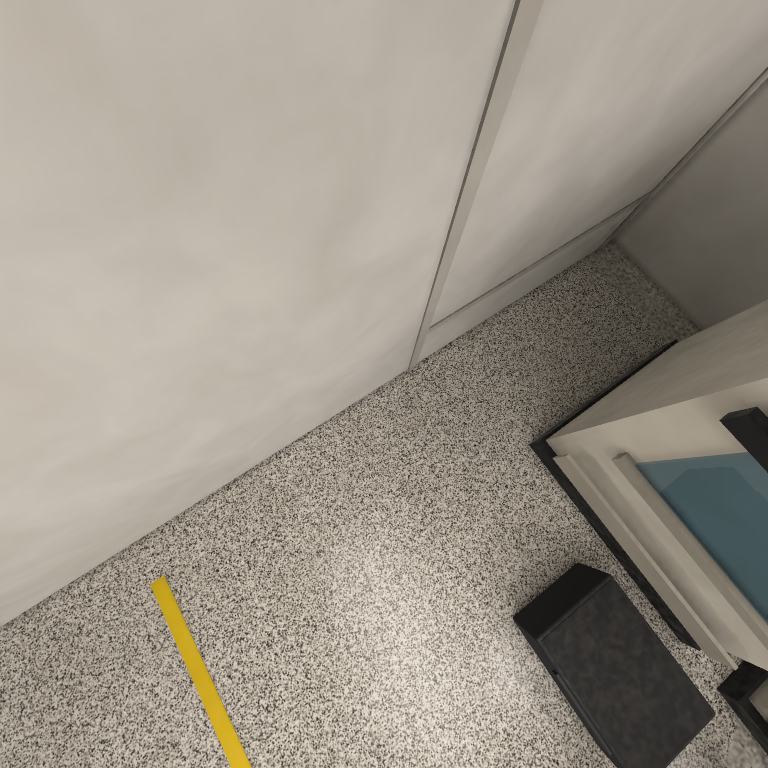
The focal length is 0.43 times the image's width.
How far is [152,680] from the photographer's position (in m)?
1.82

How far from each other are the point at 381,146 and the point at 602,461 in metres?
1.74

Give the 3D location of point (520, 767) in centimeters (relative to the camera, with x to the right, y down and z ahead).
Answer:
(68.1, 191.4, 176.9)

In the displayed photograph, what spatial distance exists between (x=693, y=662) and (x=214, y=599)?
2.62 meters

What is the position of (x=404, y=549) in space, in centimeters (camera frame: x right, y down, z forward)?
(11.8, 95.1, 203.6)

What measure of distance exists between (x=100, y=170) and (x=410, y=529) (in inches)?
80.13

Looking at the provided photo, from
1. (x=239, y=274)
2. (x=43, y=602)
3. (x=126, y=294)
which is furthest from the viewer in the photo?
(x=43, y=602)

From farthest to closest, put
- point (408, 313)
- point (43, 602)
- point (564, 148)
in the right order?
point (43, 602) > point (408, 313) > point (564, 148)

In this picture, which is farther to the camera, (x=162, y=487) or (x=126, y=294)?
(x=162, y=487)

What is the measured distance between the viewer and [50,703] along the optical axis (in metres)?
1.78

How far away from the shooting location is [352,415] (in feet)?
7.38

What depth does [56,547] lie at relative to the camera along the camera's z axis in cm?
139.7

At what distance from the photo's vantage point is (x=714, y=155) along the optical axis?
1938 mm

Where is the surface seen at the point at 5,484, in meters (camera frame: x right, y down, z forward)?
(-0.926, 0.246, 0.867)

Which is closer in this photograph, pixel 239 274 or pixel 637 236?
pixel 239 274

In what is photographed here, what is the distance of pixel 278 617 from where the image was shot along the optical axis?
75.62 inches

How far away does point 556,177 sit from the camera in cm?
122.2

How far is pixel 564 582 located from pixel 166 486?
2.07 meters

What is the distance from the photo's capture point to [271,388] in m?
1.32

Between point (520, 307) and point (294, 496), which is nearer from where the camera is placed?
point (294, 496)

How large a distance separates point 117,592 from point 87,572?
20.8cm

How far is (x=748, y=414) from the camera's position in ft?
3.06

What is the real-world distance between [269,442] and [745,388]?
1888 millimetres
